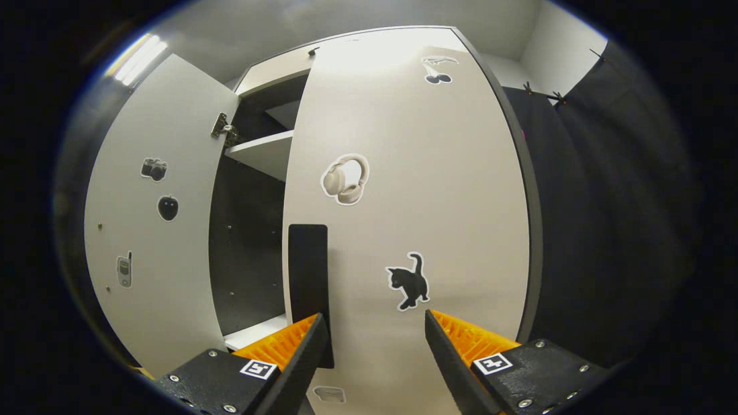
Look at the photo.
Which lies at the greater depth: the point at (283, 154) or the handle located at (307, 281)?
the point at (283, 154)

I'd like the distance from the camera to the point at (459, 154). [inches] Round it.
8in

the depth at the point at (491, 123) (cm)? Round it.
21cm

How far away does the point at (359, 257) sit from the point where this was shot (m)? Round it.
0.21m

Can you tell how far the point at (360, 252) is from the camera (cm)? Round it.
21cm

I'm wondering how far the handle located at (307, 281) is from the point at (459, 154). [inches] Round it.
8in

